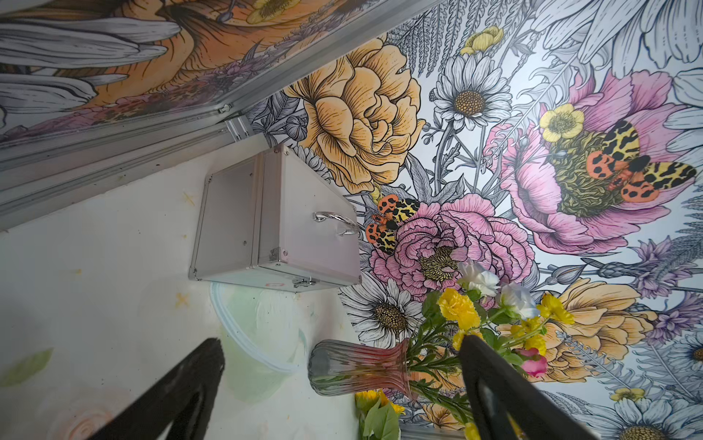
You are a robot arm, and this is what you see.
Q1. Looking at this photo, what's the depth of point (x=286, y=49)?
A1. 388 mm

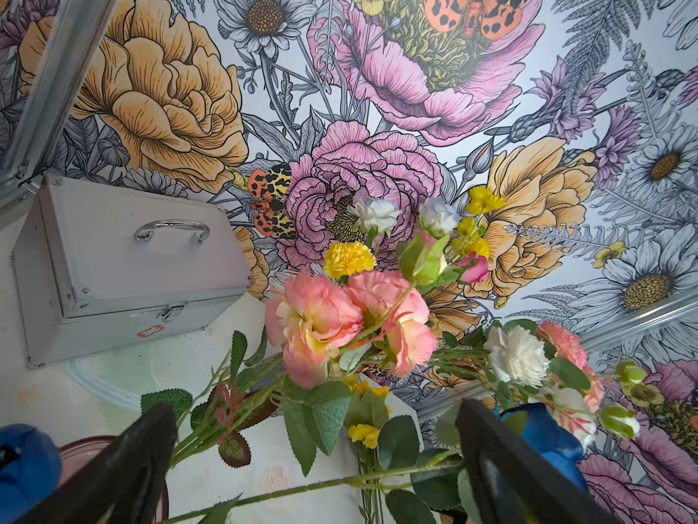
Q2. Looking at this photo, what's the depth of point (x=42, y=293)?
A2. 294 mm

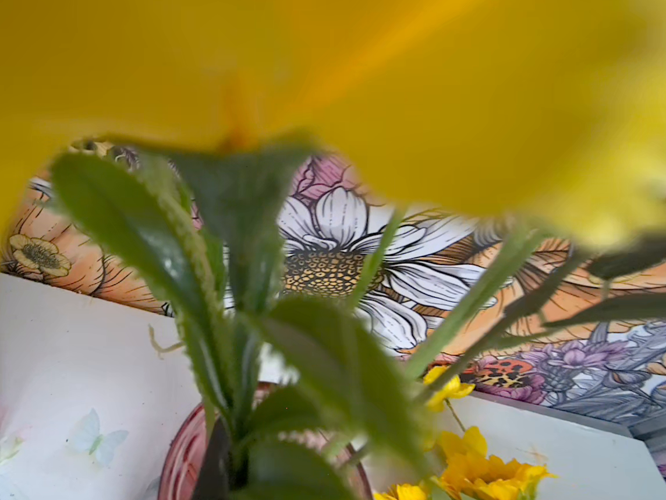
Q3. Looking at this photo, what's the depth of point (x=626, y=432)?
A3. 690 mm

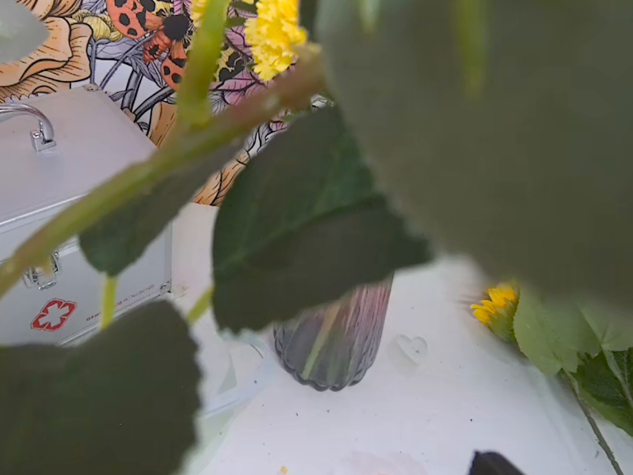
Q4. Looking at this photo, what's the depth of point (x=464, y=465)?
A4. 445 mm

